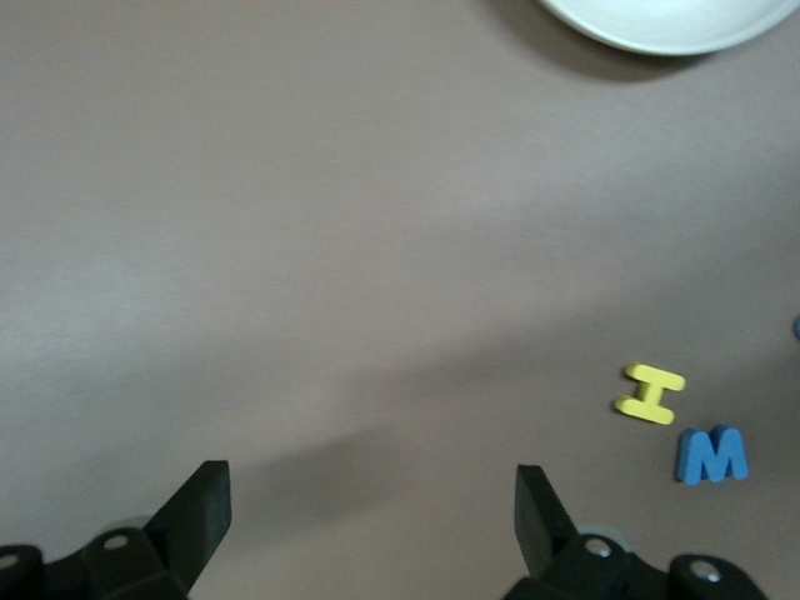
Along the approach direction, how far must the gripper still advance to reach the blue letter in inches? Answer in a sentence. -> Along where the gripper points, the separation between its tips and the blue letter is 4.5 inches.
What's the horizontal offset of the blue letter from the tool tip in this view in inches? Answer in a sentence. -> For the fingers to line up with the blue letter, the hand should shift 7.5 inches to the right.
